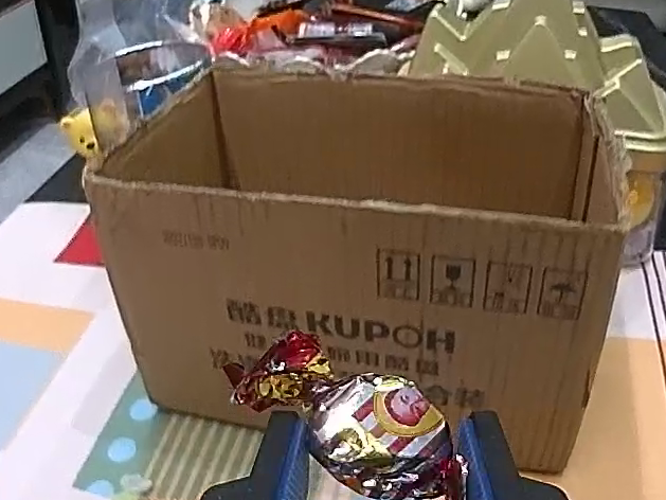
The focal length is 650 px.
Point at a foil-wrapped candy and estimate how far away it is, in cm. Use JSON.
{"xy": [381, 440], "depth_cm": 11.6}
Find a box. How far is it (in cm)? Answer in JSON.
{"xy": [439, 225], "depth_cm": 23.7}
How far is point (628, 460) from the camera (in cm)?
32.0
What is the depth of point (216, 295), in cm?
28.5
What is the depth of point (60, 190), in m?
0.58
